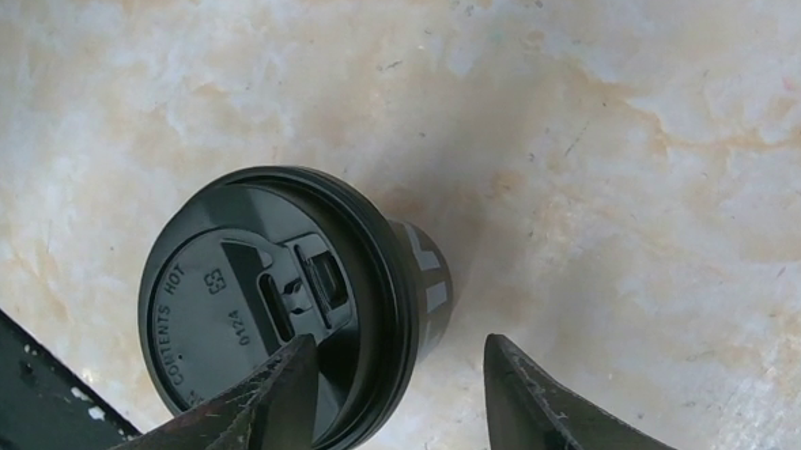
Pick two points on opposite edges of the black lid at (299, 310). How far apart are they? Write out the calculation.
True size ~ 8.3 cm
Edge pixels: (150, 257), (414, 352)
Apparent size = sqrt((414 - 150)**2 + (352 - 257)**2) = 281 px
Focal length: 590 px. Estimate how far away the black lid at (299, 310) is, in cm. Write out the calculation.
Distance from the camera = focal length * true size / apparent size = 590 * 8.3 / 281 = 17.4 cm
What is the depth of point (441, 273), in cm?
23.6
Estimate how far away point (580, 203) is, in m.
0.23
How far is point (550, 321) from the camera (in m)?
0.24
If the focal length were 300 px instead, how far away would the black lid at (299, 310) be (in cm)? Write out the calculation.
Distance from the camera = focal length * true size / apparent size = 300 * 8.3 / 281 = 8.9 cm
